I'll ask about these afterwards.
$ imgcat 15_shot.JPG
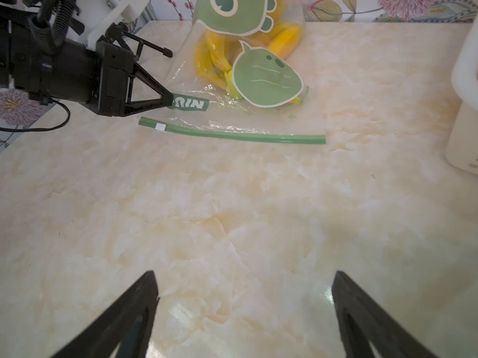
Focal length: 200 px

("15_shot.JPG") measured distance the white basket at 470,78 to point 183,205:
30.5 centimeters
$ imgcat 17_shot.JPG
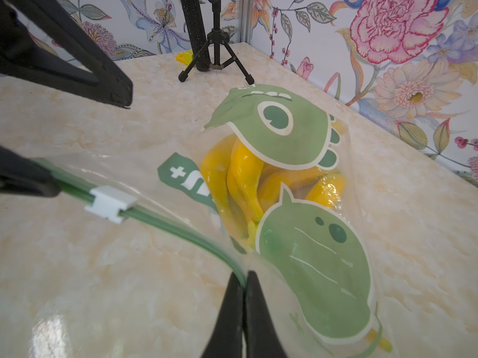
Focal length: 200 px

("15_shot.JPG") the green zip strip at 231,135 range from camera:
32.1 centimeters
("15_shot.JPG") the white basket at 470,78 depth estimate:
13.9 centimeters
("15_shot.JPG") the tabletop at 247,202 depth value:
25.7 centimeters
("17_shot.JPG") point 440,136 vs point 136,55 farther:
point 136,55
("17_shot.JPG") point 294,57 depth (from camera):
57.7 centimeters
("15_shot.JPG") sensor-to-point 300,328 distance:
18.4 centimeters
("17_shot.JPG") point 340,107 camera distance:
46.0 centimeters
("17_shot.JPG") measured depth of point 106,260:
22.4 centimeters
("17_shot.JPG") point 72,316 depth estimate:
19.3 centimeters
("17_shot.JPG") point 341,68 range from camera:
47.6 centimeters
